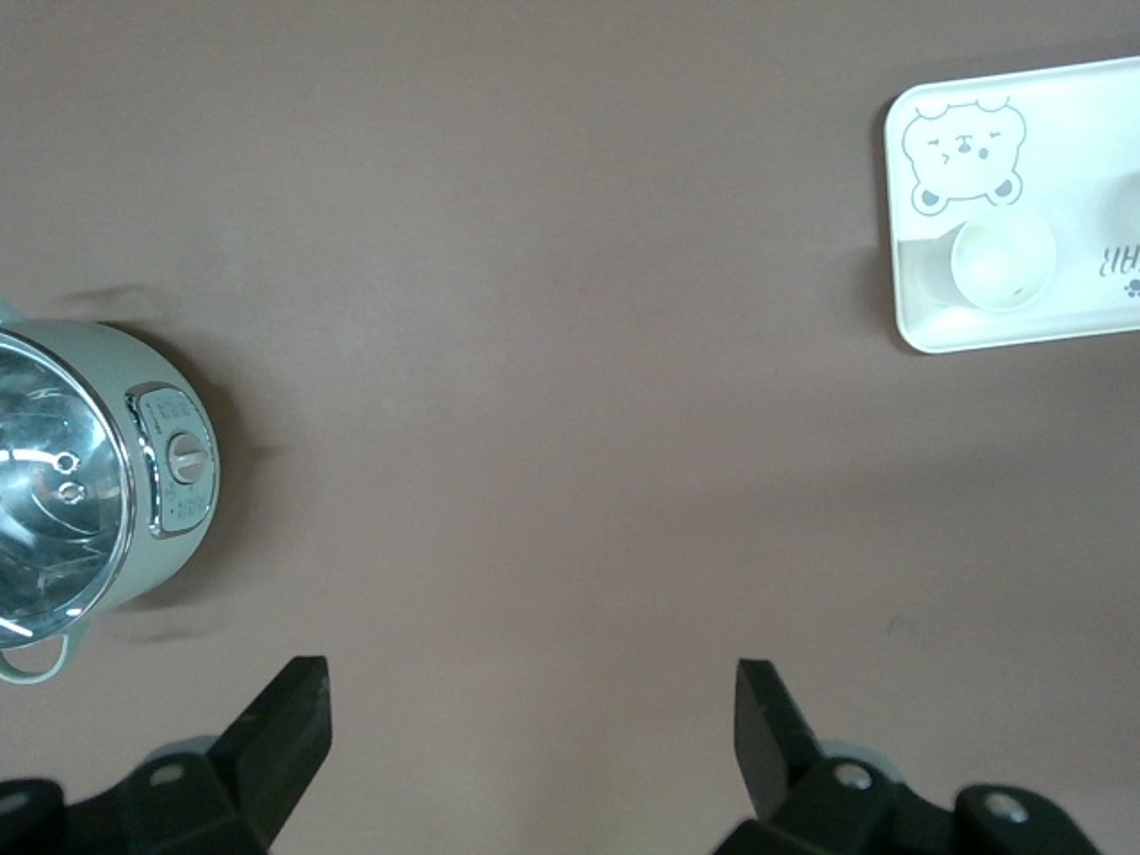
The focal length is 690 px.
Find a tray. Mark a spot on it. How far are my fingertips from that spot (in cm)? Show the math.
Where the fingertips would meet: pixel (532, 696), depth ≈ 16.4 cm
Tray: pixel (927, 330), depth ≈ 59.4 cm
Ahead = object depth - fingertip depth = 59.4 - 16.4 = 43.0 cm
Right of the fingertips ≈ 31.4 cm
Down from the fingertips ≈ -15.3 cm
Straight-line distance = √(ahead² + right² + down²) = √(43.0² + 31.4² + (-15.3)²) = 55.4 cm
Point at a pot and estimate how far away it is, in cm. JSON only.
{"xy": [81, 481], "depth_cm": 56.4}
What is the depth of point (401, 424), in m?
0.62
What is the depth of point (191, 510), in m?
0.55
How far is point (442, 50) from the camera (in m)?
0.57
